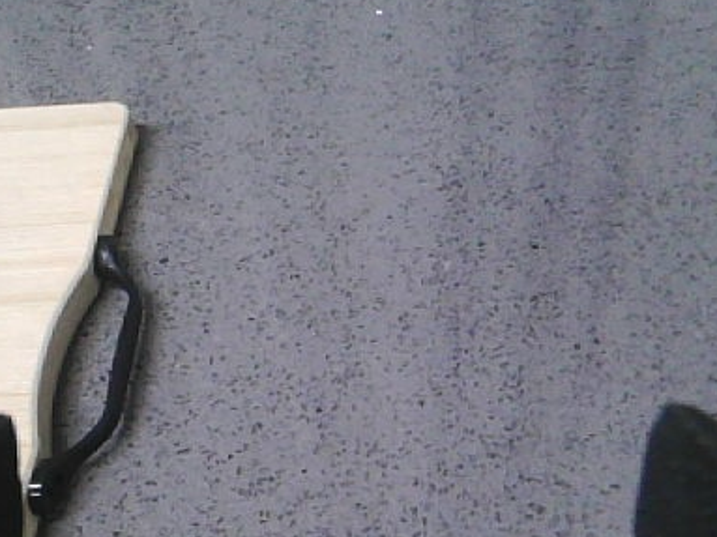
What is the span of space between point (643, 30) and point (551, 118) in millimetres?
82

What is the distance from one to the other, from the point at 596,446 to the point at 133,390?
159mm

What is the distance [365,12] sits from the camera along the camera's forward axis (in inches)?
18.76

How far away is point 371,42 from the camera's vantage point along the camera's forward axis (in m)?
0.46

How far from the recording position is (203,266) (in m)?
0.36

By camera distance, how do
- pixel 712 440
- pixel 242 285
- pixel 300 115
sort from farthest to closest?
pixel 300 115, pixel 242 285, pixel 712 440

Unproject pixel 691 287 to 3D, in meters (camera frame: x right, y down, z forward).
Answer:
(0.121, 0.007, 0.338)

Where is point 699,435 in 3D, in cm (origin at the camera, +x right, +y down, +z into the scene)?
(3.8, 1.8, 10.4)

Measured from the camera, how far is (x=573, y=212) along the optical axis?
1.208 ft

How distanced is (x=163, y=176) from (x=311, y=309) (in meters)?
0.10

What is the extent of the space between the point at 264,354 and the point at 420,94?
160 mm

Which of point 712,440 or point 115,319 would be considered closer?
point 712,440

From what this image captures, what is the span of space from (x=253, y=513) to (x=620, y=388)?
0.419ft

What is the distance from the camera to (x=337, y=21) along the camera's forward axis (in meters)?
0.47

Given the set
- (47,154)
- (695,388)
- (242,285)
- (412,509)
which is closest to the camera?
(412,509)

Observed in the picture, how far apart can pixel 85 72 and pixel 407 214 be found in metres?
0.20

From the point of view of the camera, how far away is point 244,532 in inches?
11.31

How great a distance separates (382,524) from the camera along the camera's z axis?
286 millimetres

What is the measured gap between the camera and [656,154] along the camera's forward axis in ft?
1.27

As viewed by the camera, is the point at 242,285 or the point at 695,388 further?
the point at 242,285

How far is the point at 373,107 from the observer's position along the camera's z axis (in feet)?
1.39

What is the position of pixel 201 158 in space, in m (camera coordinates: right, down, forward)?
(-0.071, -0.050, 0.408)

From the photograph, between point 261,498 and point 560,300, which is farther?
point 560,300
